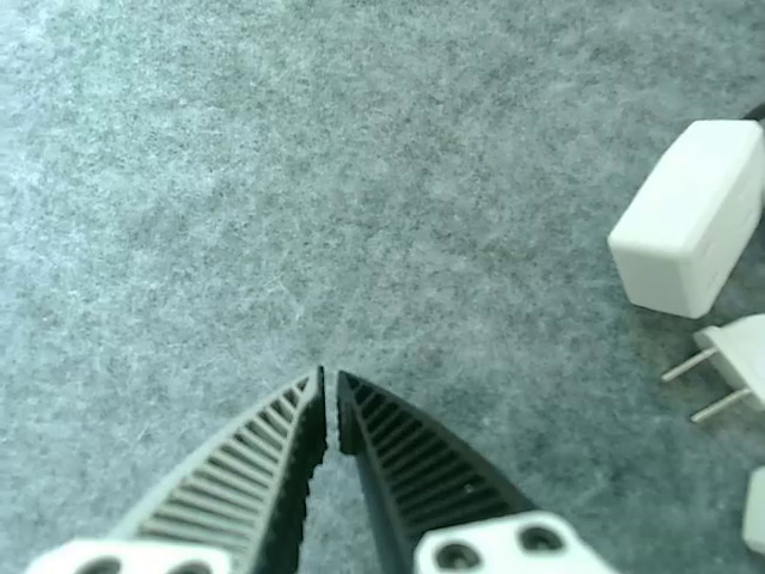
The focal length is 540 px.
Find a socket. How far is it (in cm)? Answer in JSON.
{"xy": [693, 218], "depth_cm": 13.4}
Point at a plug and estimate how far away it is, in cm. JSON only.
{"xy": [729, 365], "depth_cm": 14.3}
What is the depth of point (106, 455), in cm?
15.3
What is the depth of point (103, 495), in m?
0.150
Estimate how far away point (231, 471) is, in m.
0.093
